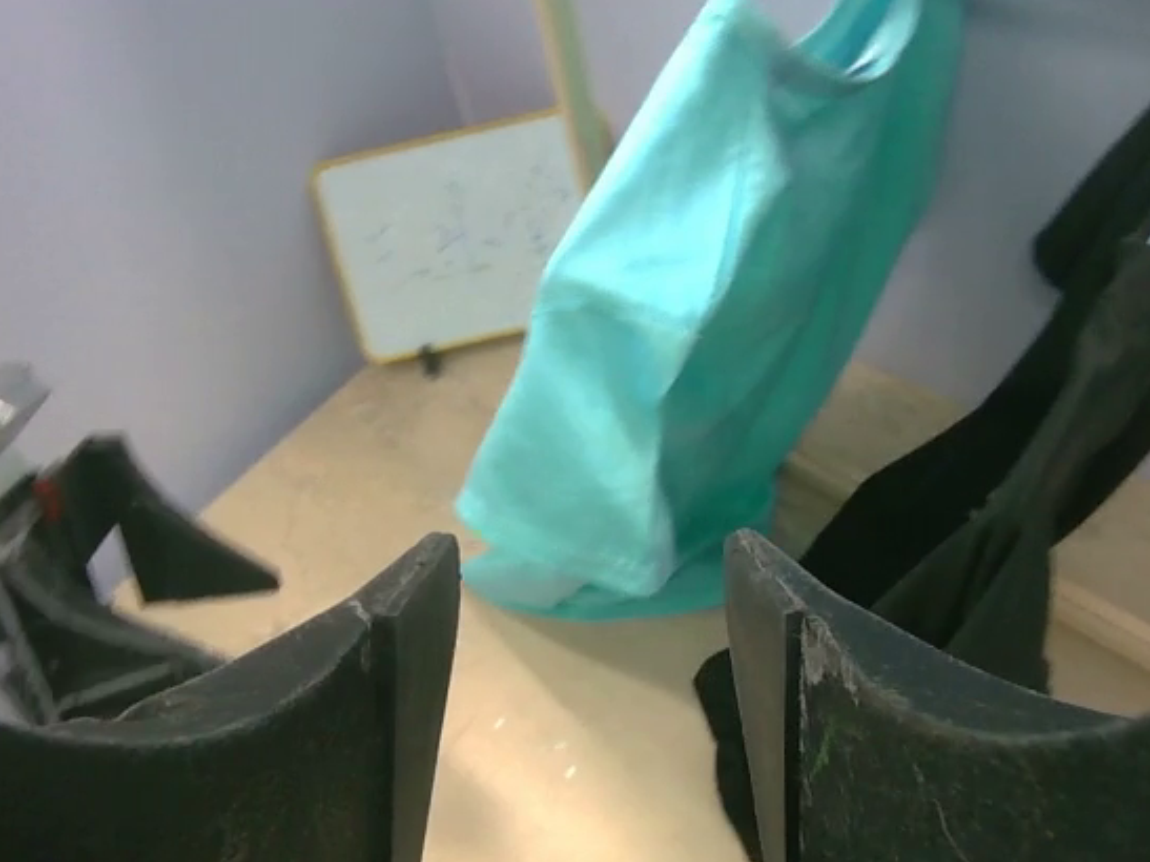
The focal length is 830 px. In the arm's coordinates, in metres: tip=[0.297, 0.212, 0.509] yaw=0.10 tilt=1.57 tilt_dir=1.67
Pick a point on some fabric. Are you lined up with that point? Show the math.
Fabric: pixel (711, 286)
Where the gripper would land, going straight down: below the image
Error right in the image ≈ 0.031 m
Error up in the image ≈ 0.178 m
Image right, in the arm's axes = (cos(yaw), sin(yaw)) = (cos(0.10), sin(0.10)) = (0.995, 0.100)
Image up, in the arm's axes = (-sin(yaw), cos(yaw)) = (-0.100, 0.995)
Move = error right × image right + error up × image up = 0.031 × (0.995, 0.100) + 0.178 × (-0.100, 0.995) = (0.013, 0.180) m
New position = tip + move = (0.297, 0.212) + (0.013, 0.180) = (0.310, 0.392) m
Length of the move = √(0.013² + 0.180²) = 0.180 m
Lined up (within 0.02 m)? 0.180 ≥ 0.02, so no
